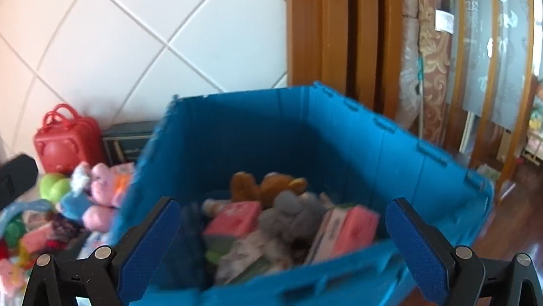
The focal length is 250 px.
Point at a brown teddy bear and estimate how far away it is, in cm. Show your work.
Pixel: (244, 188)
Endpoints: (230, 189), (305, 191)
Size in pixels = sqrt((305 - 230)**2 + (191 - 189)**2) = 75 px
Real size ~ 17.7 cm
Distance = focal length * real size / size in pixels = 250 * 17.7 / 75 = 59.0 cm
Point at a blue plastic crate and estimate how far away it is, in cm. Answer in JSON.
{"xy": [314, 133], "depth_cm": 68.3}
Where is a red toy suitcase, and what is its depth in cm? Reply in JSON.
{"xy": [81, 146], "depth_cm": 58.2}
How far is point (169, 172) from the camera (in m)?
0.365
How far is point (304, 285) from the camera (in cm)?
15.3
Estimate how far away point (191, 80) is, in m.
0.833
